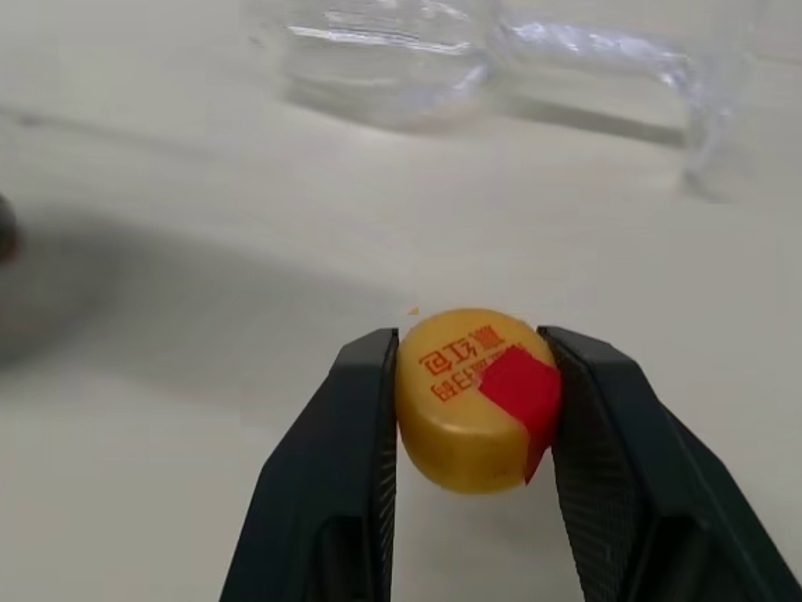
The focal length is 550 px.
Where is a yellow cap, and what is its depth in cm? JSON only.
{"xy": [468, 398], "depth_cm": 8.0}
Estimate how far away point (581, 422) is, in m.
0.076
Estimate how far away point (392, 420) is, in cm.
8.1
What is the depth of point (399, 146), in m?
0.212
